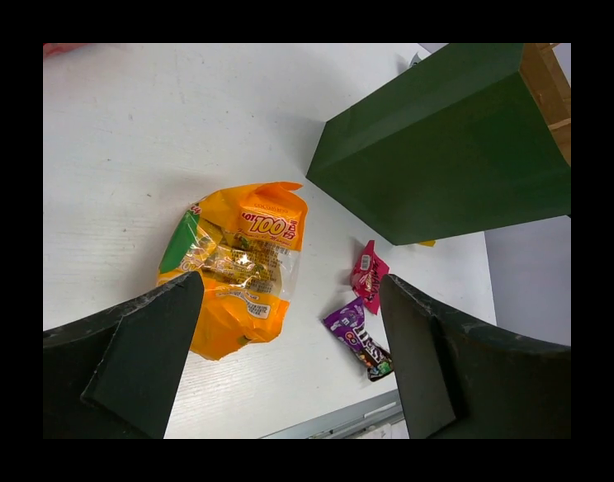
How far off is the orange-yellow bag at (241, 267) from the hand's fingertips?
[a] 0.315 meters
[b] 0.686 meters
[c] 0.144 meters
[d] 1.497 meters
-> c
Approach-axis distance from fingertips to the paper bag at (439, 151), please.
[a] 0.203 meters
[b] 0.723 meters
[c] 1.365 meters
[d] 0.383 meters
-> a
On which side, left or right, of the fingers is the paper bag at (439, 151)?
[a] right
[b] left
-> a
